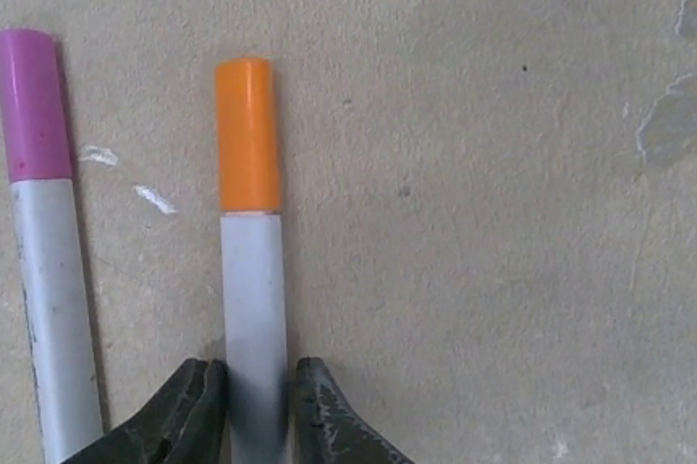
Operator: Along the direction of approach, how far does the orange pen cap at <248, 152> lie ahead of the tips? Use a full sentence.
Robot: Depth-wise, along the approach, the orange pen cap at <248, 152> lies in front of the fingers by 0.028 meters.
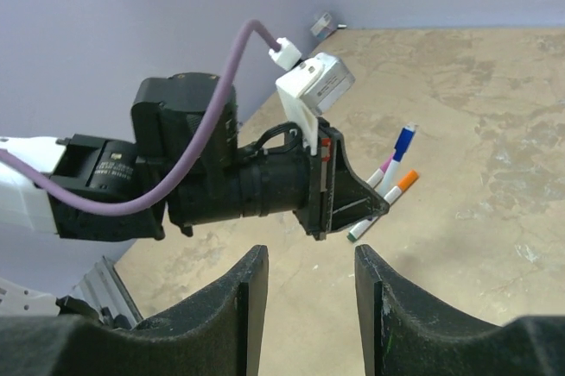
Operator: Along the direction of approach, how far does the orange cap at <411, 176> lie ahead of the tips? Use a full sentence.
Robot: Depth-wise, along the approach, the orange cap at <411, 176> lies in front of the fingers by 0.259 meters.
